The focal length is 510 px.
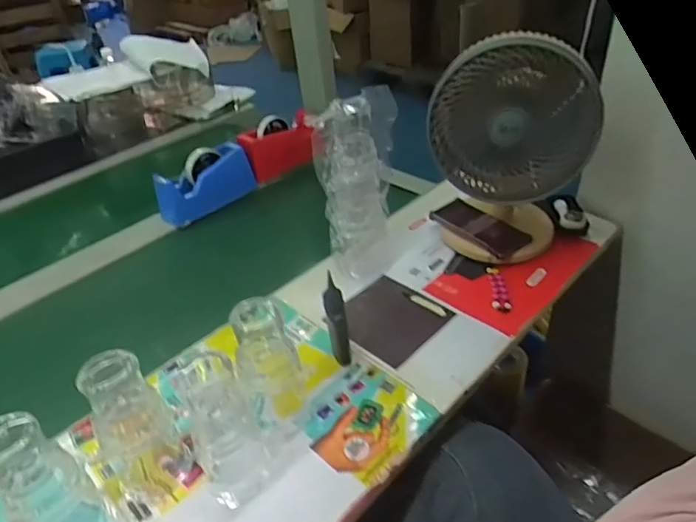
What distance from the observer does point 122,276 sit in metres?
0.94

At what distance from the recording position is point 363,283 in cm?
82.3

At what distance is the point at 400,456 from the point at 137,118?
44.42 inches

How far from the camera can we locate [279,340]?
0.57 m

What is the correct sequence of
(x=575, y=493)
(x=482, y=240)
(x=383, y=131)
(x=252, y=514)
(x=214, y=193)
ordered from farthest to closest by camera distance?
(x=575, y=493) > (x=214, y=193) > (x=482, y=240) > (x=383, y=131) > (x=252, y=514)

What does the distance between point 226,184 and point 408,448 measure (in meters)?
0.64

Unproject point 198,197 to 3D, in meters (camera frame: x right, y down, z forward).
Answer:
(-0.289, -0.123, 0.992)

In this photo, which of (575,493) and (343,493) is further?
(575,493)

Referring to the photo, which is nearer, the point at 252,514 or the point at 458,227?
the point at 252,514

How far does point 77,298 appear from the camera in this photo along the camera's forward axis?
36.26 inches

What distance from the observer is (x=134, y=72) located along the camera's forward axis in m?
1.32

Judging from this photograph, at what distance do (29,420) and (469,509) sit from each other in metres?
0.46

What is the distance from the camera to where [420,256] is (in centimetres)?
85.6

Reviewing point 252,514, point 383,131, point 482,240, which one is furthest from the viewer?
point 482,240

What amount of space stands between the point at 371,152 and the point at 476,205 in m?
0.29

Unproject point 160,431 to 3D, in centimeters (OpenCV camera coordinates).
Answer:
(-19.4, 17.7, 53.2)

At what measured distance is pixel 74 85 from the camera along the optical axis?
130.7cm

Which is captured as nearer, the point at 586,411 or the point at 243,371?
the point at 243,371

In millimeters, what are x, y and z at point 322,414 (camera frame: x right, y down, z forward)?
(-32, 192, 642)

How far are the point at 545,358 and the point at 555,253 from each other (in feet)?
1.08

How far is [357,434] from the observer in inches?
24.09

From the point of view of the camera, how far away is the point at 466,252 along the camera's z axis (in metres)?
0.85

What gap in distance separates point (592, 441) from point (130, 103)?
136.2cm
